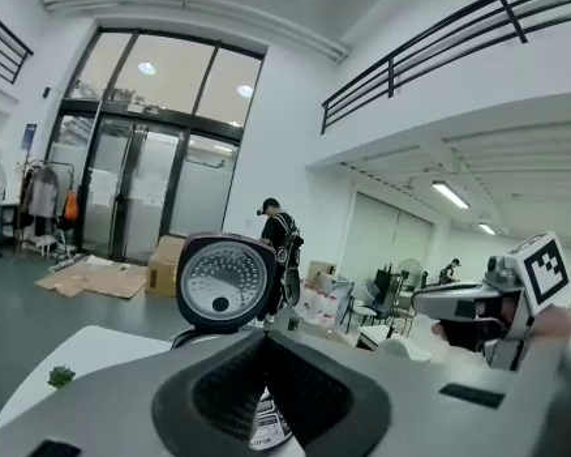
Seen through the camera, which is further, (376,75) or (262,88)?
(262,88)

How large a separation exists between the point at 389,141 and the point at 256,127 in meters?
2.109

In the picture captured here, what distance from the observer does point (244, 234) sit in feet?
10.338

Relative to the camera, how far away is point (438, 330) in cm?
21.4

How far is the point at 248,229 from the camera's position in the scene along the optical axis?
10.384ft

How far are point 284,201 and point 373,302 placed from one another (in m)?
2.395

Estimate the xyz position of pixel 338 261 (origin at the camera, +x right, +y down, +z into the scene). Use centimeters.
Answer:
(105.5, 65.6, 385.8)

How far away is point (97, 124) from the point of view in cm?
221.3

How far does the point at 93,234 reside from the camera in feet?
7.832

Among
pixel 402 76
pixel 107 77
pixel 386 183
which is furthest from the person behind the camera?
pixel 386 183

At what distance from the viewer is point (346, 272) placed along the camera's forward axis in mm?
4049

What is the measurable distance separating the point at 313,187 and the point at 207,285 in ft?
10.672

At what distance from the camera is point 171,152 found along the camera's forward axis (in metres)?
2.811

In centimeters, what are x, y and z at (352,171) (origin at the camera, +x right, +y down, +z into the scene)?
(134.8, -113.1, 381.5)

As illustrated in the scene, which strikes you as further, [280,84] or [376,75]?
[280,84]

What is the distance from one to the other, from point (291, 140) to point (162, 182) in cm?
228.7

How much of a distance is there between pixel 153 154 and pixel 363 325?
4789 millimetres

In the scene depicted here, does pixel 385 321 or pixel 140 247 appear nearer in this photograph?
pixel 140 247

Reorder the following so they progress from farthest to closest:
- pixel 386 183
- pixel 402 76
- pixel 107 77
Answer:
pixel 386 183, pixel 107 77, pixel 402 76

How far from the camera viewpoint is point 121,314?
5.108ft

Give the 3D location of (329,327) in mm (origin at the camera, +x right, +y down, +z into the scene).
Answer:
(698, 1520, 2852)

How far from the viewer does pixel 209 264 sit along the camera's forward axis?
46.5 cm

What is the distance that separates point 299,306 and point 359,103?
309.7 cm
